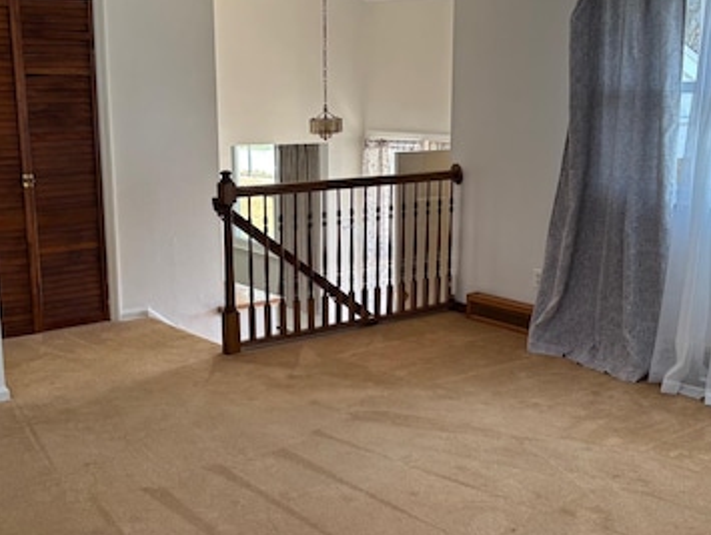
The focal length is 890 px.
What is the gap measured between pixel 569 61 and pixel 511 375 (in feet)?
5.63

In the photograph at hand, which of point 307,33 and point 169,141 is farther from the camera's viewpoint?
point 307,33

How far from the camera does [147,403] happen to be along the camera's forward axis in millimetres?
4171

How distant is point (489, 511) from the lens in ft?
10.1

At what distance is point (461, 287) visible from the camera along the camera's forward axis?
5.85 meters

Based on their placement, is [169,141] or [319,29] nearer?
[169,141]

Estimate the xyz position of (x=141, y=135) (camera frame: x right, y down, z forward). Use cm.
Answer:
(-139, -86, 581)

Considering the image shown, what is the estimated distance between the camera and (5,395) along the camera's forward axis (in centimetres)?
422

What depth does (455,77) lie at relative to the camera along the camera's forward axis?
5581mm

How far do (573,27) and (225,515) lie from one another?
311cm

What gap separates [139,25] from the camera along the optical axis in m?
5.72

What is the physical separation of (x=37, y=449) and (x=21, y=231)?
7.19ft

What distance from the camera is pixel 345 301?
18.4 ft

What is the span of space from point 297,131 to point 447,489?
569cm

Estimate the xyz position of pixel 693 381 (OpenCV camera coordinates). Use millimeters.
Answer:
(1639, 553, 4282)

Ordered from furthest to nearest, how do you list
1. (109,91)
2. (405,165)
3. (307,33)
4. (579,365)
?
(307,33)
(405,165)
(109,91)
(579,365)

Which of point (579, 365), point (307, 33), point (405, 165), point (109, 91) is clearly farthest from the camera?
point (307, 33)

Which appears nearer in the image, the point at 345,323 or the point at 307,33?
the point at 345,323

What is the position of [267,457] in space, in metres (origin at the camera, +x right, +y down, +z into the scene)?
(-0.35, 0.76, 3.53)

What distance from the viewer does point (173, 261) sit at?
608cm

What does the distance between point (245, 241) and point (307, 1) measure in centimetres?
343

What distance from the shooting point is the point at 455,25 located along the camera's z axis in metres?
5.55

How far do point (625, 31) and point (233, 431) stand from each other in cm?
273
